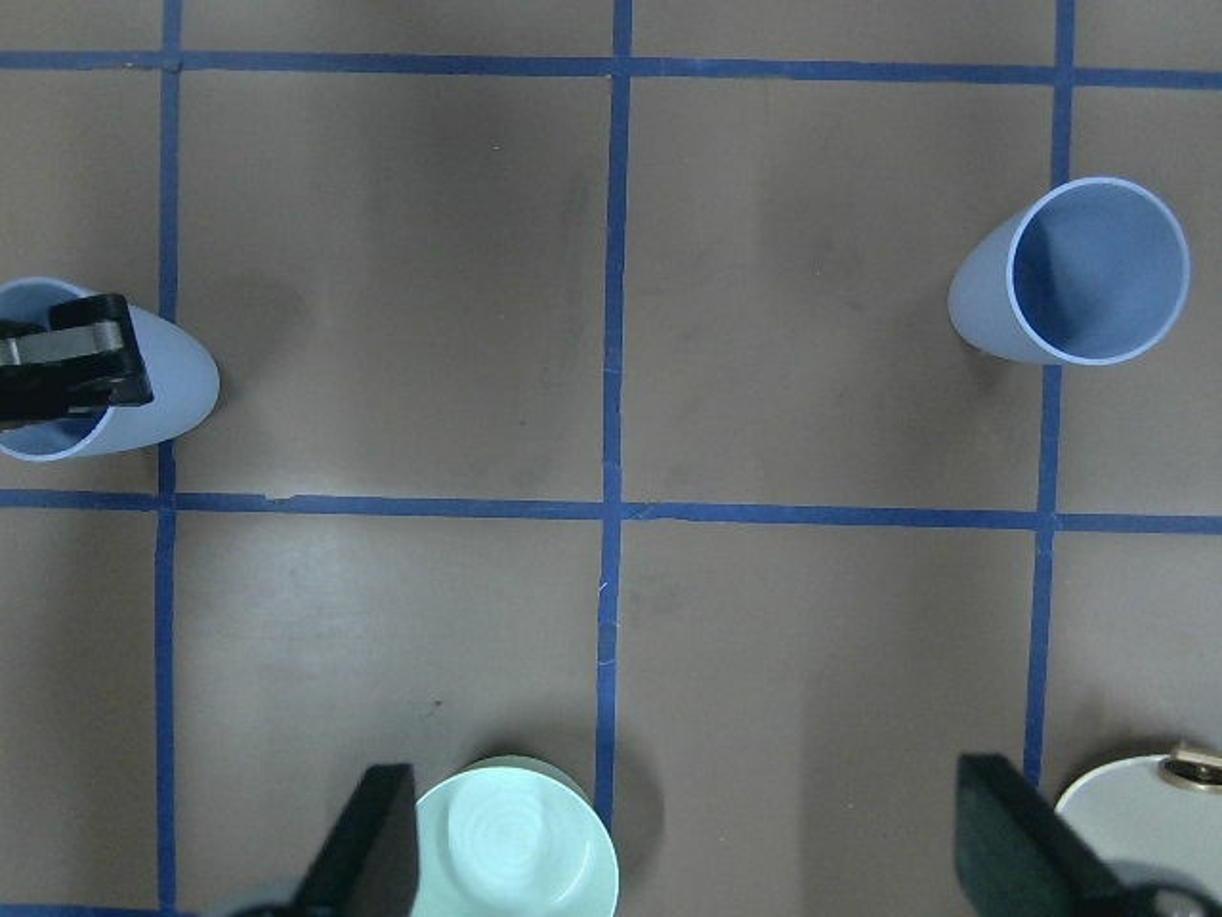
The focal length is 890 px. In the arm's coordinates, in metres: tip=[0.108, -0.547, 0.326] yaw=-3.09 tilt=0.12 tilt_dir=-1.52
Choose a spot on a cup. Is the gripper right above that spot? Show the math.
Cup: at (1079, 281)
Spot straight below the gripper: (643, 573)
Error right in the image ~ 0.224 m
Error up in the image ~ 0.148 m
Image right, in the arm's axes = (cos(yaw), sin(yaw)) = (cos(-3.09), sin(-3.09)) = (-0.999, -0.052)
Image up, in the arm's axes = (-sin(yaw), cos(yaw)) = (0.052, -0.999)
Move = error right * image right + error up * image up = 0.224 * (-0.999, -0.052) + 0.148 * (0.052, -0.999) = (-0.216, -0.159) m
New position = tip + move = (0.108, -0.547) + (-0.216, -0.159) = (-0.108, -0.706) m
Distance to move = sqrt((-0.216)**2 + (-0.159)**2) = 0.268 m
Lined up (within 0.02 m)? 0.268 >= 0.02, so no
